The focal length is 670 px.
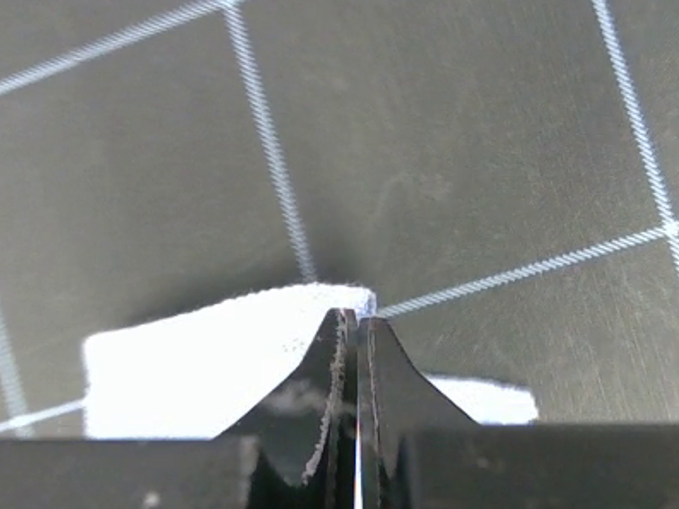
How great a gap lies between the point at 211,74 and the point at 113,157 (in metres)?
0.04

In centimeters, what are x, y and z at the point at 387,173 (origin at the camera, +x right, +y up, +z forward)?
(1.4, 2.4, 20.0)

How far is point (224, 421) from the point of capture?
212mm

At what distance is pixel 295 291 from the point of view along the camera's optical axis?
0.21 metres

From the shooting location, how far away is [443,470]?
0.108ft

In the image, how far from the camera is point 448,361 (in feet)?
0.65

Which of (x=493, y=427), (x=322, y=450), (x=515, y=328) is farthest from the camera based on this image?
(x=515, y=328)

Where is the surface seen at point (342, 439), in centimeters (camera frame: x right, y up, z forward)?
(0.0, -2.2, 8.1)

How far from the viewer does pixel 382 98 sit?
0.20 meters

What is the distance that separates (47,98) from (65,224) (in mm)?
42

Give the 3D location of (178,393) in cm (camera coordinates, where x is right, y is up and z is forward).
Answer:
(-5.1, -4.4, 21.5)

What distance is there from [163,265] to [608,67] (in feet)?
0.48

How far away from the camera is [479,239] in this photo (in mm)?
195

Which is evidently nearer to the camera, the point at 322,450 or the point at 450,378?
the point at 322,450

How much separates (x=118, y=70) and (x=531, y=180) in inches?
5.28

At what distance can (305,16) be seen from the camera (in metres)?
0.20

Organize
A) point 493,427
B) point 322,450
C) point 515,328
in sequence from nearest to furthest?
point 493,427
point 322,450
point 515,328

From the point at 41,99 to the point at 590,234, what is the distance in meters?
0.18

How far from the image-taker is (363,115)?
201 millimetres

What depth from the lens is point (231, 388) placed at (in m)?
0.21

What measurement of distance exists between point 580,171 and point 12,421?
0.652ft

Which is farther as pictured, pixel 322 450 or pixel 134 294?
pixel 134 294

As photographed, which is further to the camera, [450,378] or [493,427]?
[450,378]
